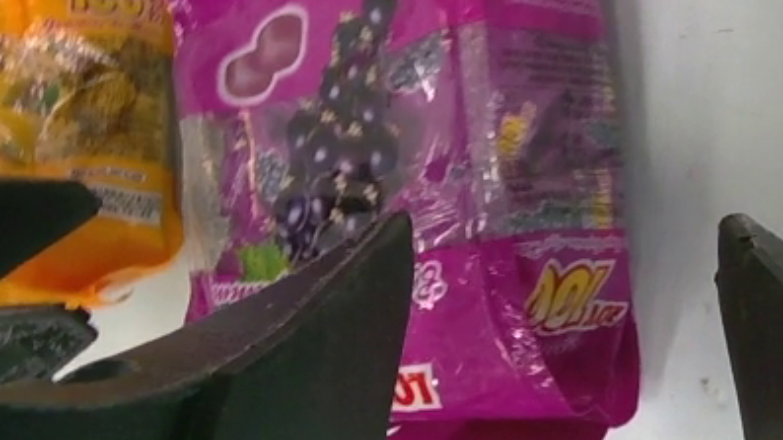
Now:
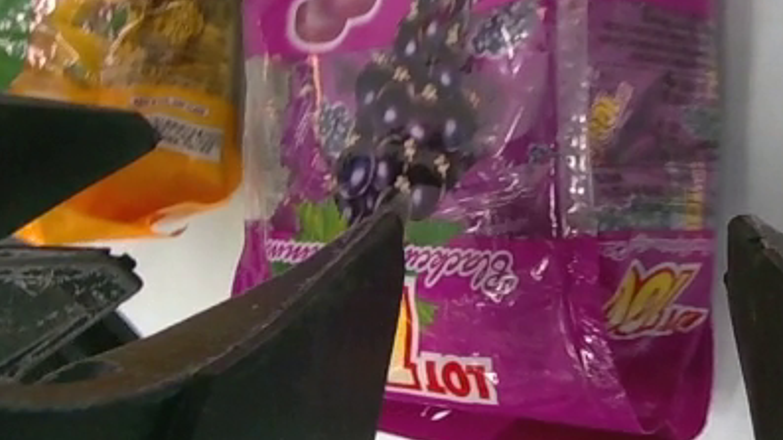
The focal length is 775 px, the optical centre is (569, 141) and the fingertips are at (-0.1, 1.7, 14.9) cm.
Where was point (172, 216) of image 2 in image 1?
[117, 281]
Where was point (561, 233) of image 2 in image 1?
[480, 239]
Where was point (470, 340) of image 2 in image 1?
[410, 347]
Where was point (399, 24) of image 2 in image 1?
[322, 71]
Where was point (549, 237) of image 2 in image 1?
[470, 244]
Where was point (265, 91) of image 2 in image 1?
[201, 147]
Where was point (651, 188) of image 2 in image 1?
[560, 193]
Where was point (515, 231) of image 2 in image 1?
[441, 243]
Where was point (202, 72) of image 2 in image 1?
[137, 139]
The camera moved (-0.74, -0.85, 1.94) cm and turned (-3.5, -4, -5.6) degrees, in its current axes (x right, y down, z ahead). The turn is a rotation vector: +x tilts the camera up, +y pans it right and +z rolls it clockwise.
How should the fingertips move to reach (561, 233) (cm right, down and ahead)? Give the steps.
Match in image 1: (480, 239)
Lens distortion: small
Corrected for the turn = (480, 239) rotated by (3.5, 4, 5.6) degrees = (528, 184)
Shift in y = 184 - 233 = -49 px
Pixels from centre = 184 - 141 = 43 px
Depth = (focal length × move down - pixels from centre × move ahead) / shift = (775 × (-0.85) - 43 × 1.94) / (-49) = (-658.75 - 83.42) / (-49) = -742.17 / (-49) = 15.1 cm
Right of the camera = (x - centre x) × depth / focal length = (561 - 569) × 15.1 / 775 = -0.2 cm
Down from the camera = (y - centre y) × depth / focal length = (233 - 141) × 15.1 / 775 = 1.8 cm
From the fingertips = (right, down, depth) - fingertips = (-0.2, 1.8, 15.1) - (-0.1, 1.7, 14.9) = (-0.1, 0.1, 0.2) cm
Between the fingers? yes
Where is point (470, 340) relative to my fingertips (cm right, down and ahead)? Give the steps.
Match in image 1: (410, 347)
Lens distortion: small
Corrected for the turn = (410, 347) rotated by (3.5, 4, 5.6) degrees = (451, 282)
Shift in y = 282 - 340 = -58 px
Pixels from centre = 282 - 141 = 141 px
Depth = (focal length × move down - pixels from centre × move ahead) / shift = (775 × (-0.85) - 141 × 1.94) / (-58) = (-658.75 - 273.54) / (-58) = -932.29 / (-58) = 16.1 cm
Right of the camera = (x - centre x) × depth / focal length = (470 - 569) × 16.1 / 775 = -2.1 cm
Down from the camera = (y - centre y) × depth / focal length = (340 - 141) × 16.1 / 775 = 4.1 cm
From the fingertips = (right, down, depth) - fingertips = (-2.1, 4.1, 16.1) - (-0.1, 1.7, 14.9) = (-2.0, 2.4, 1.2) cm
Between the fingers? no
